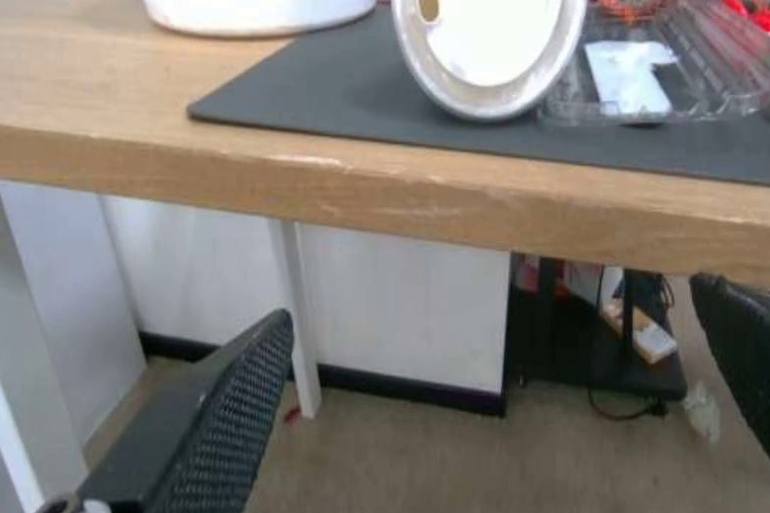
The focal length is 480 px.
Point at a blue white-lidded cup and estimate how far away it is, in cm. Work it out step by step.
Pixel: (488, 5)
Opposite edges: (392, 13), (584, 13)
Apparent span = 584 − 392 = 192 px
Physical span ≈ 8.7 cm
Distance = focal length × physical span / apparent span = 480 × 8.7 / 192 = 21.8 cm
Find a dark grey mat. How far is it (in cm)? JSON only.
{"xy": [331, 93], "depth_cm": 27.1}
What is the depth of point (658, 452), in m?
1.06
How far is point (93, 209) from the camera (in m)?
1.00
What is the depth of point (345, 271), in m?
1.03
